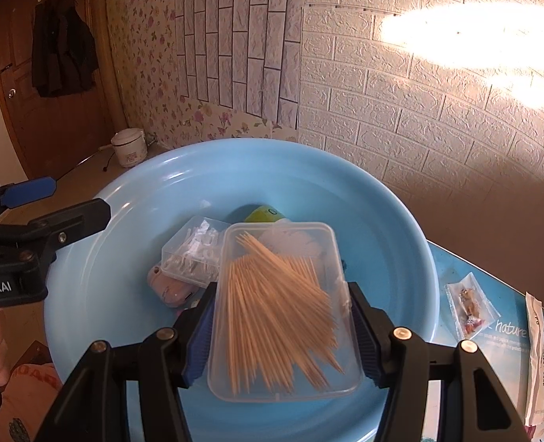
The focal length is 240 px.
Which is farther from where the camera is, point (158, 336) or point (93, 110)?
point (93, 110)

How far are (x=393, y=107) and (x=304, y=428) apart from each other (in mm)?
634

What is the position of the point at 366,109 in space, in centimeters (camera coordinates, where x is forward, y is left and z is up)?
(55.0, -24.4, 29.4)

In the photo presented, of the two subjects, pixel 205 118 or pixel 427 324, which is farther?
pixel 205 118

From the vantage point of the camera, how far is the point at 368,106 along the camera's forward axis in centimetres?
54.2

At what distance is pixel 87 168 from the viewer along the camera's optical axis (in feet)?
4.845

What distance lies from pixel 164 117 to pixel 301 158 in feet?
4.321

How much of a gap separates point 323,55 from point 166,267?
0.629m

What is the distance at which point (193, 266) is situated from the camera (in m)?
0.187

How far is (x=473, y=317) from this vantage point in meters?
0.171

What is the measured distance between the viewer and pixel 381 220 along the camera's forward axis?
0.168 metres

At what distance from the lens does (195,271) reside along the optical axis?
183 mm

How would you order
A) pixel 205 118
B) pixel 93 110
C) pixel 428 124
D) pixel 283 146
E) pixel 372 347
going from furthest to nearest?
pixel 93 110, pixel 205 118, pixel 428 124, pixel 283 146, pixel 372 347

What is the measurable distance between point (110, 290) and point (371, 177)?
0.763ft

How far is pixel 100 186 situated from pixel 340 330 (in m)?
1.701

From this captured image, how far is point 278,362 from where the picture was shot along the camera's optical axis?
0.091m

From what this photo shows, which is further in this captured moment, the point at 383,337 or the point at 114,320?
the point at 114,320

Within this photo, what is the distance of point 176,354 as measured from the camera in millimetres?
70

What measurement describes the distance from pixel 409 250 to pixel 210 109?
1.006m

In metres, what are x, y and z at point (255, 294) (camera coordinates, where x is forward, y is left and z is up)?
(0.112, 0.008, -0.035)

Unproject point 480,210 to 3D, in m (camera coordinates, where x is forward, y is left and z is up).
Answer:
(0.467, -0.554, 0.029)

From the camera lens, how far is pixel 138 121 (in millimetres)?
1489

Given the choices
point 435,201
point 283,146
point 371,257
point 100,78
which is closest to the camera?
point 371,257
